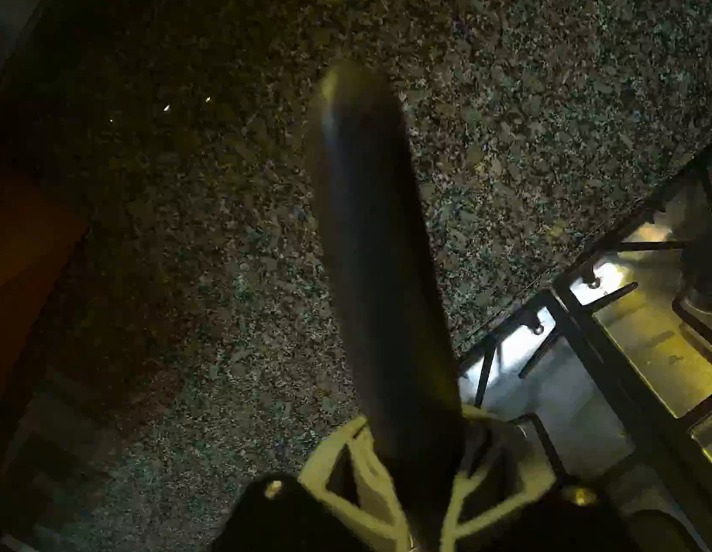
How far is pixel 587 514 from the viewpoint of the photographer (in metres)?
0.065

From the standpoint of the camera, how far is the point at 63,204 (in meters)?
0.491

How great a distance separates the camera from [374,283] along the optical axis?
3.29 inches

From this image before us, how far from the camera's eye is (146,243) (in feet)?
1.679

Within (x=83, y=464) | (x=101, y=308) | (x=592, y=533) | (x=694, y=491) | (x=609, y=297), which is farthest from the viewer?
(x=83, y=464)

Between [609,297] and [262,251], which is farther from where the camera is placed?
[262,251]

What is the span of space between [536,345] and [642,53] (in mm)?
356

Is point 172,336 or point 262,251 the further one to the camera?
point 172,336

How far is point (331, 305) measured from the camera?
547 mm

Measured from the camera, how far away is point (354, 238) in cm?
8.2

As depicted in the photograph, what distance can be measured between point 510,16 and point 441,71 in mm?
91

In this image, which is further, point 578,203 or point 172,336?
point 172,336

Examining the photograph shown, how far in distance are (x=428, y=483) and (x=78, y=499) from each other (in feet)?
2.975

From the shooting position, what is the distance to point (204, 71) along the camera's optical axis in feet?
1.414

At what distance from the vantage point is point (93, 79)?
0.432 meters

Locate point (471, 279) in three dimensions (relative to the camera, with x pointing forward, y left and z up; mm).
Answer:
(529, -146, -3)

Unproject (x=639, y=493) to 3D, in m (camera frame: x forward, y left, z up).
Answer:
(0.249, -0.197, -0.155)

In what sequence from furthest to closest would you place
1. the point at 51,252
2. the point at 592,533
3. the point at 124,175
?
1. the point at 124,175
2. the point at 51,252
3. the point at 592,533

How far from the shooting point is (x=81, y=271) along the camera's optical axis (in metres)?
0.528

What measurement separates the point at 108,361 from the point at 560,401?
0.578 m

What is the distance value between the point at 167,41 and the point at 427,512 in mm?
485

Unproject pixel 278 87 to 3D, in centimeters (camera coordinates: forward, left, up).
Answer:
(43.7, 8.2, 19.4)

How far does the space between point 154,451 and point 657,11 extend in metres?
0.914
